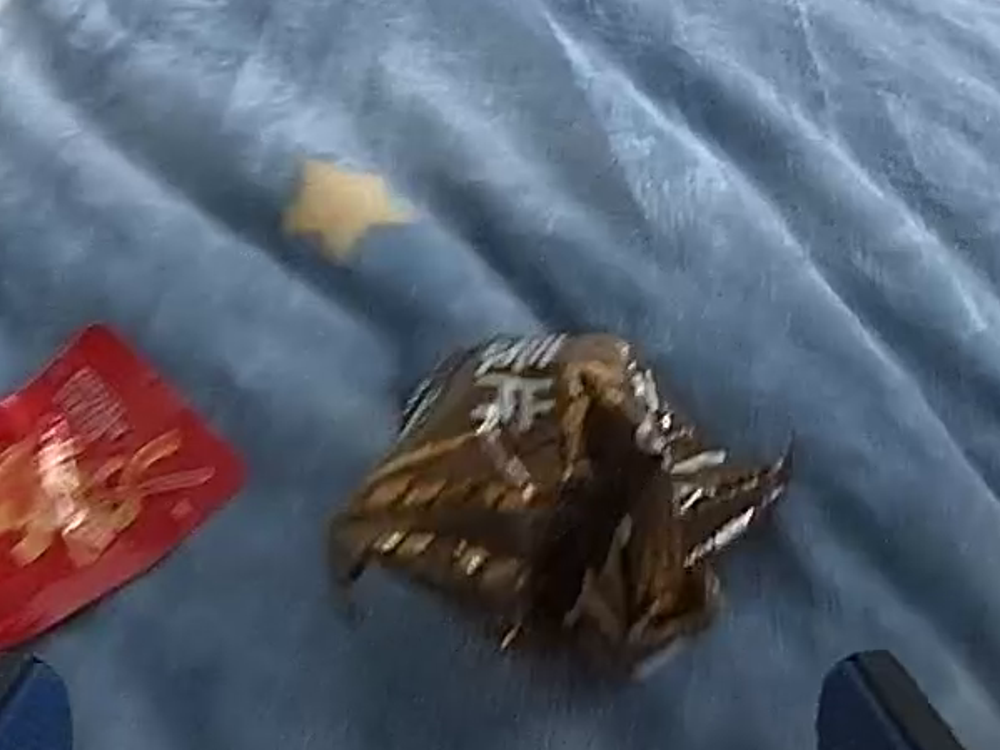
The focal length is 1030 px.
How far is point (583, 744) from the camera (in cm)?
17.2
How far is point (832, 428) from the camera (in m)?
0.209
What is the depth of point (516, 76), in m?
0.295
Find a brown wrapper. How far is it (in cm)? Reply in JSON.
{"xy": [543, 485], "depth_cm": 15.7}
